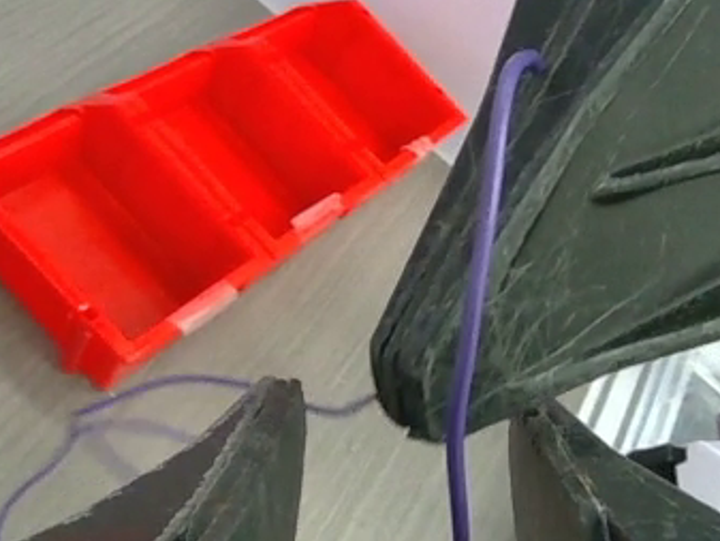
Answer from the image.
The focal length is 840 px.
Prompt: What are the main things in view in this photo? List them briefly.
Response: Red bins, purple cord, dark scuffed gripper parts, grey surface

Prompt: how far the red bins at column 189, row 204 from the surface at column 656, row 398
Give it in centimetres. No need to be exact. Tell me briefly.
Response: Around 45 cm.

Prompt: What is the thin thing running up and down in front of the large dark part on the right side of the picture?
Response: A purple cord or cable

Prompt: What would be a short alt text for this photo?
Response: Purple cord by a dark gripper, near red bins

